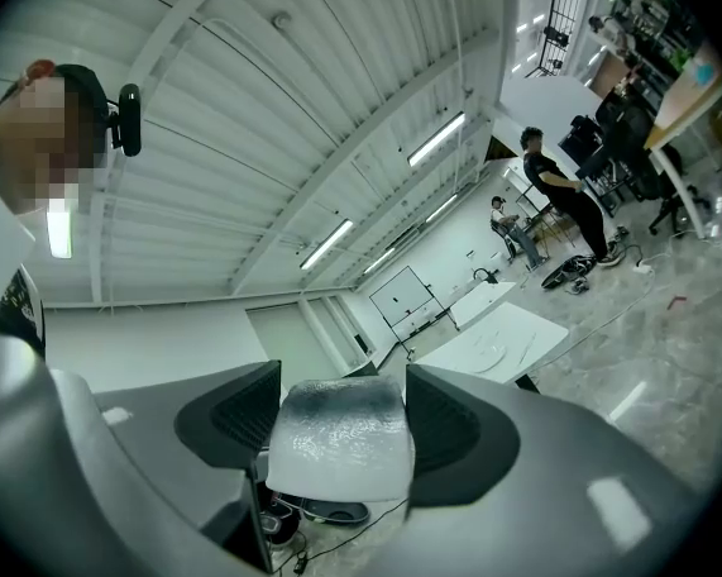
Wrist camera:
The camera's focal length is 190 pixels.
Input: Where along the depth axis is the plate near (496, 354), counting from the camera?
Output: About 0.65 m
Input: Measured from the camera, is the spot at pixel (208, 310) farther than the spot at pixel (195, 218)? Write 1 for yes and 0 for no.
Output: 1
Input: Work out how far the spot at pixel (391, 157) is from the camera's viewpoint.
Output: About 2.60 m
Input: From this vantage point, how far off is the spot at pixel (226, 187)?
Output: About 1.49 m
Input: How far is the spot at pixel (287, 249) from where the picture was taken?
Output: About 3.09 m
Input: What is the true 3D distance from the plate near (496, 354) to the spot at pixel (287, 249)?
Output: About 3.16 m
Input: Kindly provide the distance between the spot at pixel (208, 310) and the spot at pixel (195, 218).
Output: About 1.57 m
Input: Report the depth value at the spot at pixel (320, 366).
Output: About 4.03 m
